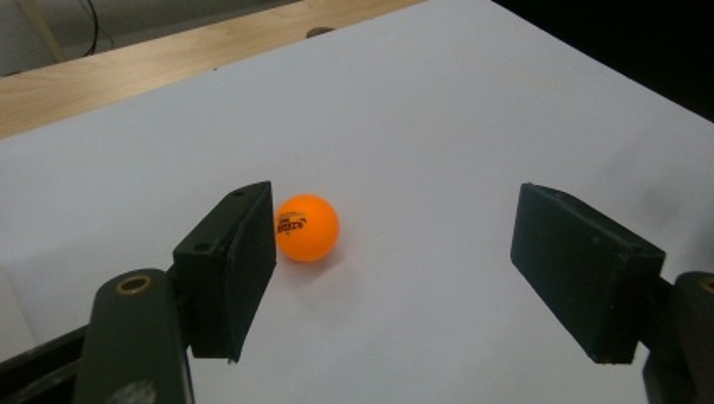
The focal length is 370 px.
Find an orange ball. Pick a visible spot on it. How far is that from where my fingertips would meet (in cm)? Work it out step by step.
Where the fingertips would meet: at (389, 208), depth: about 11.2 cm
Orange ball: at (305, 216), depth: about 20.6 cm
Ahead = object depth - fingertip depth = 20.6 - 11.2 = 9.4 cm
Right of the fingertips: about -3.9 cm
Down from the fingertips: about 0.6 cm
Straight-line distance = sqrt(ahead^2 + right^2 + down^2) = sqrt(9.4^2 + (-3.9)^2 + 0.6^2) = 10.2 cm
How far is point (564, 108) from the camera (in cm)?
37.5
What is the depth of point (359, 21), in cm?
46.2
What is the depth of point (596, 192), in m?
0.309
